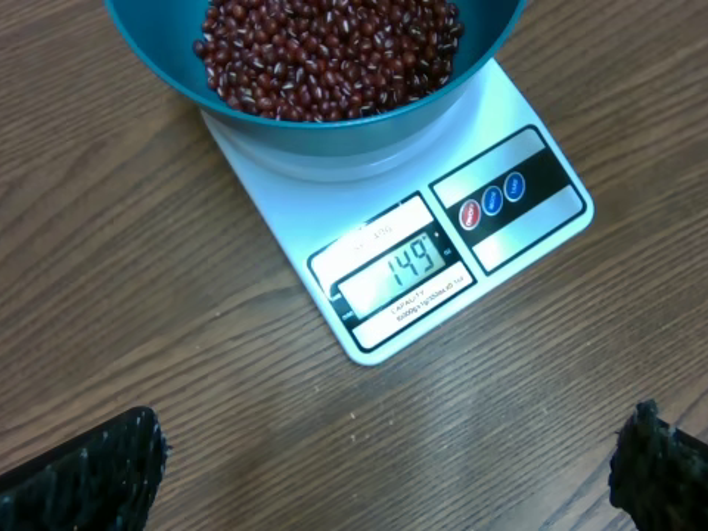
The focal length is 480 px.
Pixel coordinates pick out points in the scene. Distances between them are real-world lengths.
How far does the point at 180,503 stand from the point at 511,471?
16.2 centimetres

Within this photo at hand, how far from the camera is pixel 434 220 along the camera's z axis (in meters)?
0.24

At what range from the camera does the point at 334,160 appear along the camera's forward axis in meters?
0.22

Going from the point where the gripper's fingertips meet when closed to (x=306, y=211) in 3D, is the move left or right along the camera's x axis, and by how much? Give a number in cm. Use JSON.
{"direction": "left", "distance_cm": 3.2}

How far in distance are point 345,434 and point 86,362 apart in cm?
13.7

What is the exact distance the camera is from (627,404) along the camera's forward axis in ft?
0.77

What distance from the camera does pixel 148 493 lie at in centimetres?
9.5

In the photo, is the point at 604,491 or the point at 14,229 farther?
the point at 14,229

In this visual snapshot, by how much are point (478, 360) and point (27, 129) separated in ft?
0.93

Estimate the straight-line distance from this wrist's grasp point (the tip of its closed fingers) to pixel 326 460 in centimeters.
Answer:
15.8

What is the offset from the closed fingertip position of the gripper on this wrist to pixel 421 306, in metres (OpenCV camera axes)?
(0.025, -0.014, 0.141)

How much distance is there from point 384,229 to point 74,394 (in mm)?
176

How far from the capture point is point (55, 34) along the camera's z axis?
30.1 centimetres

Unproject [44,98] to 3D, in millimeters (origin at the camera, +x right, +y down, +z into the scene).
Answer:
(-177, -97, 292)

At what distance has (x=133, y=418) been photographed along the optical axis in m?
0.09

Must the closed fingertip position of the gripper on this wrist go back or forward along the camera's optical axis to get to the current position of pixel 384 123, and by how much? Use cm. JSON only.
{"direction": "forward", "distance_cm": 7.5}

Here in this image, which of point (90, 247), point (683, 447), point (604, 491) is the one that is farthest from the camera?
point (90, 247)

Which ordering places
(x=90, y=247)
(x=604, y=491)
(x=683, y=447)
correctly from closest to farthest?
(x=683, y=447)
(x=604, y=491)
(x=90, y=247)

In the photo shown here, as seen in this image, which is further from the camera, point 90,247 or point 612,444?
point 90,247

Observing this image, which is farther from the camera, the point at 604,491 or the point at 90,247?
the point at 90,247

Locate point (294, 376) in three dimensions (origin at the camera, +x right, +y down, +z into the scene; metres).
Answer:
(-0.030, 0.057, 0.248)

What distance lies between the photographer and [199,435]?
0.24 m

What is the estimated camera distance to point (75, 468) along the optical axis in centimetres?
7.6

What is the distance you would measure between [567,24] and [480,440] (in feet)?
0.83

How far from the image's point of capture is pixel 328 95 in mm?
218

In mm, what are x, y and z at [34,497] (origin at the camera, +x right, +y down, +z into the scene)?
(-43, 31, 69)
